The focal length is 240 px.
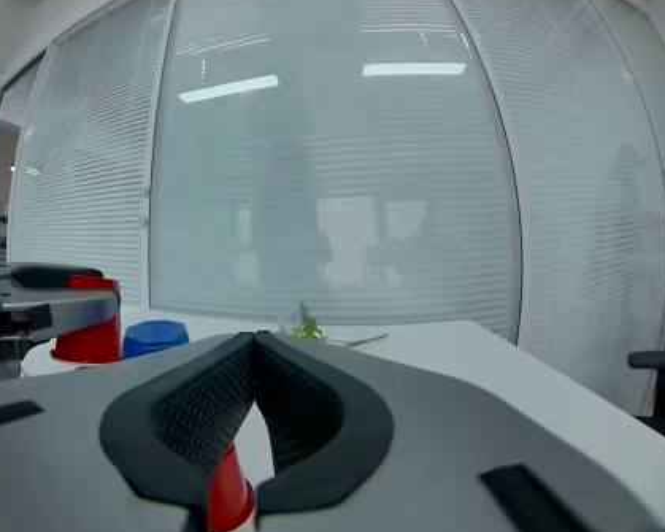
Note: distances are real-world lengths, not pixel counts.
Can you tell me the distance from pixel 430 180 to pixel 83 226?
117.6 cm

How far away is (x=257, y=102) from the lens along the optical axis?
1.843ft

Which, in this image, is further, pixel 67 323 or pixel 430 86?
pixel 430 86

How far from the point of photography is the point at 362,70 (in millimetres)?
564

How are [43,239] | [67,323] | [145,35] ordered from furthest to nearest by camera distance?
[43,239] > [145,35] > [67,323]

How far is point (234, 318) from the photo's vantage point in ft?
2.071

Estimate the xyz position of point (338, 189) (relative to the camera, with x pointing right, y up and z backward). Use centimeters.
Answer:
(2.2, 19.2, -60.2)

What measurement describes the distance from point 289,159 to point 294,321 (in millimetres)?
424

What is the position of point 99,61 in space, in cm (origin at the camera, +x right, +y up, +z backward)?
(-102.1, 91.4, -48.7)

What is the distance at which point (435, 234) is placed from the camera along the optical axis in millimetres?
624

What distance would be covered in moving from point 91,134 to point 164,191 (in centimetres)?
51.5

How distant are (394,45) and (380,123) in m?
0.284

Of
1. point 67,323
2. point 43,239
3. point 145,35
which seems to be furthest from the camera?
point 43,239

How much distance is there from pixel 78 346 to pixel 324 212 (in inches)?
21.99

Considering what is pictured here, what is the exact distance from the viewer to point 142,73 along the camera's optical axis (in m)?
0.520

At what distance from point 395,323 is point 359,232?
0.249 metres

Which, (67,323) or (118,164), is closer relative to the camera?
(67,323)

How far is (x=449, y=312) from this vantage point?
25.56 inches

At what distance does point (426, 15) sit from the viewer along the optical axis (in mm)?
546

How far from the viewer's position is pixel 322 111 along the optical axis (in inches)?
22.63

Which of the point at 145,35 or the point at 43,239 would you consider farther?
the point at 43,239

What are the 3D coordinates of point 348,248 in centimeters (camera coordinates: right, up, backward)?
(4.1, 4.3, -62.0)

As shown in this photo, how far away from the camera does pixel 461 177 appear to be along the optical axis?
2.002 feet
